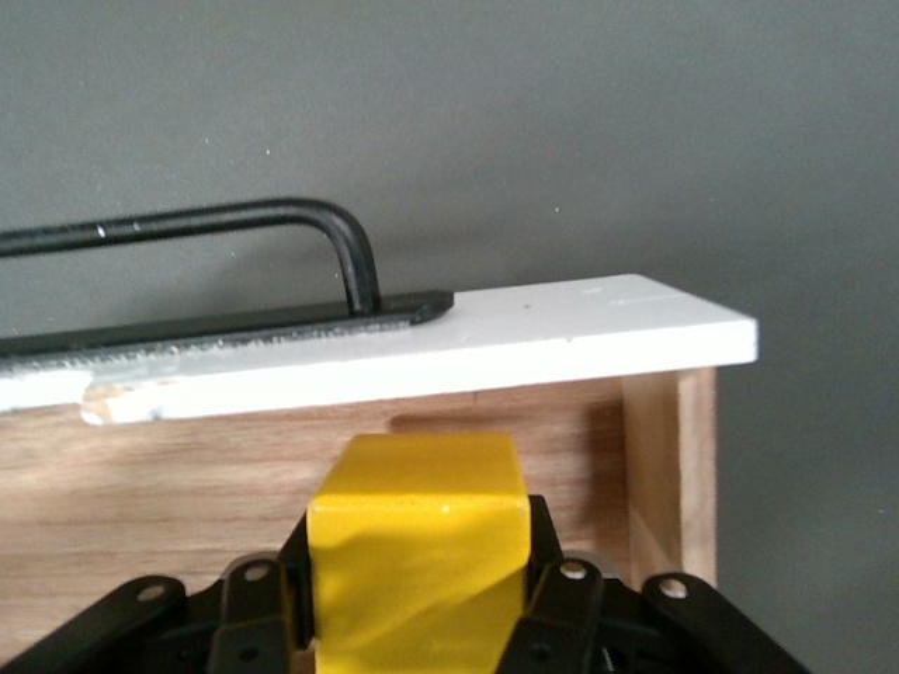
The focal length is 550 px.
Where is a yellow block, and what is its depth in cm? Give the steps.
Location: (419, 518)
Edges: (311, 553), (528, 553)
Span in the image = 528 − 311 = 217 px
Physical span ≈ 4.8 cm
Distance = focal length × physical span / span in the image = 550 × 4.8 / 217 = 12.2 cm
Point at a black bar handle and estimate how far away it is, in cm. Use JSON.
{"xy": [329, 218], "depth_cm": 13.9}
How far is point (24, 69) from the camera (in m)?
0.266
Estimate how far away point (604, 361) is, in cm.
11.2
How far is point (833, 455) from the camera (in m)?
0.321
